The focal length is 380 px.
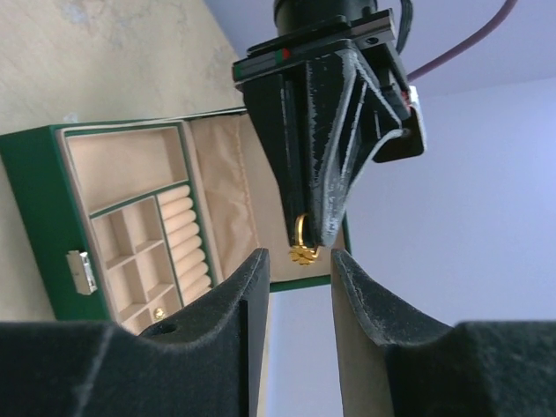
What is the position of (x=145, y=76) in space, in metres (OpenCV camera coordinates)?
(-0.162, -0.162, 0.483)

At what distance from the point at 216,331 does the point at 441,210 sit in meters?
0.791

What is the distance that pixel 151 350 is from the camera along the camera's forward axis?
43 mm

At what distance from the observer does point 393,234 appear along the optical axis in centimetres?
79.3

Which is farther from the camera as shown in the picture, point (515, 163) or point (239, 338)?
point (515, 163)

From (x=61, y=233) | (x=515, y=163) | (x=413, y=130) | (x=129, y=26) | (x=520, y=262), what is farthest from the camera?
(x=515, y=163)

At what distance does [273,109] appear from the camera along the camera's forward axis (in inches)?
6.82

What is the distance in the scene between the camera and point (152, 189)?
1.317 ft

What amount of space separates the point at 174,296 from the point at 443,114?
0.738 m

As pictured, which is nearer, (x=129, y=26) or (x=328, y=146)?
(x=328, y=146)

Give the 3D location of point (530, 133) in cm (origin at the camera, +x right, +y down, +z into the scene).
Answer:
(53.5, -15.9, 77.3)

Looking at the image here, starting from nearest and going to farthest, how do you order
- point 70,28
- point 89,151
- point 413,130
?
point 413,130, point 89,151, point 70,28

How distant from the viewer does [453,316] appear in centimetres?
69.1

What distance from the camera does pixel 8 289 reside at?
1.011ft

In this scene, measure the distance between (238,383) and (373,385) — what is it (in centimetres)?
3.1

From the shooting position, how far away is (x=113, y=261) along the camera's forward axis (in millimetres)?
347

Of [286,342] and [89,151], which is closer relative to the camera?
[89,151]

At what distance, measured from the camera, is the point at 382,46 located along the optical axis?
178 millimetres

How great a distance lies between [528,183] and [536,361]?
33.77 inches

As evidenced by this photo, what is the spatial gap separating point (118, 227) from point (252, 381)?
293 millimetres

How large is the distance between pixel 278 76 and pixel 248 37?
2.187 ft

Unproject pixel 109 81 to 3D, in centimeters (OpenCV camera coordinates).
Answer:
(-18.2, -13.8, 42.8)

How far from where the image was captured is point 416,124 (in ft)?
0.857
